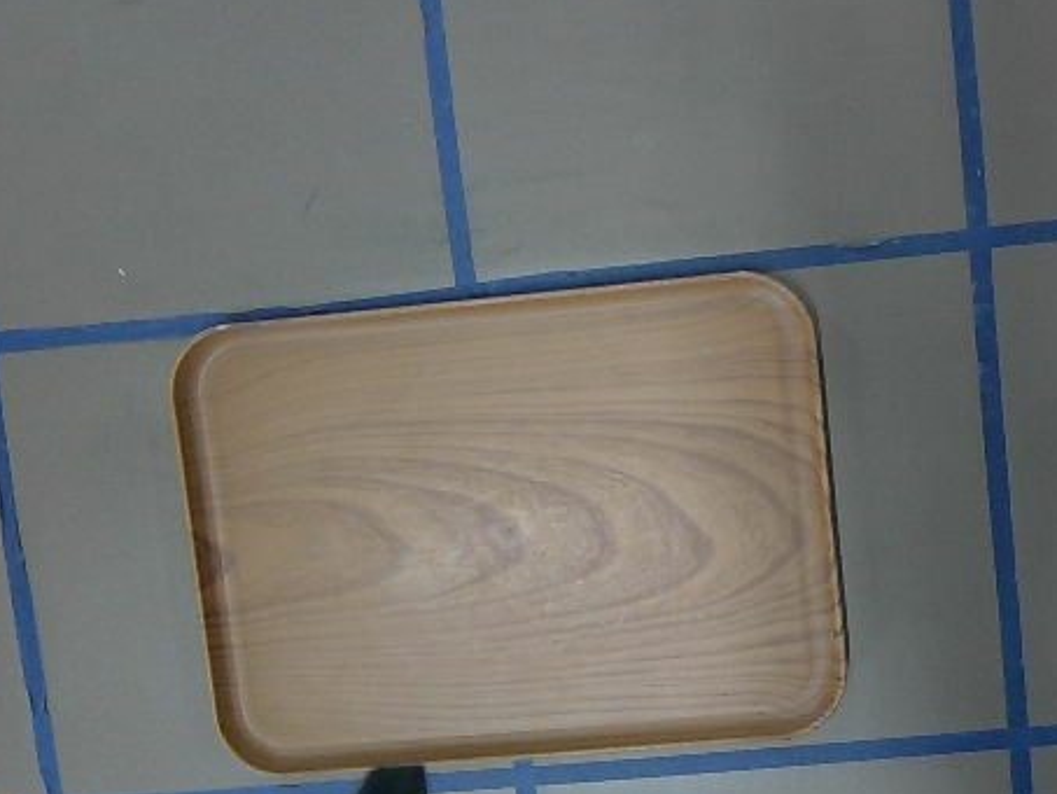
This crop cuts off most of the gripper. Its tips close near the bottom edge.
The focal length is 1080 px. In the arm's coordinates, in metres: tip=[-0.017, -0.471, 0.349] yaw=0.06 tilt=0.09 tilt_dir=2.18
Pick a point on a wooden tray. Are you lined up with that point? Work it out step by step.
Wooden tray: at (523, 524)
Going straight down, the gripper lands at: (734, 492)
Gap right in the picture ≈ -0.103 m
Gap up in the picture ≈ -0.014 m
Picture right, in the arm's axes = (cos(yaw), sin(yaw)) = (cos(0.06), sin(0.06)) = (0.998, 0.060)
Picture up, in the arm's axes = (-sin(yaw), cos(yaw)) = (-0.060, 0.998)
Move = gap right × picture right + gap up × picture up = -0.103 × (0.998, 0.060) + (-0.014) × (-0.060, 0.998) = (-0.102, -0.020) m
New position = tip + move = (-0.017, -0.471) + (-0.102, -0.020) = (-0.119, -0.491) m
Length of the move = √((-0.102)² + (-0.020)²) = 0.104 m
Lined up (within 0.02 m)? 0.104 ≥ 0.02, so no
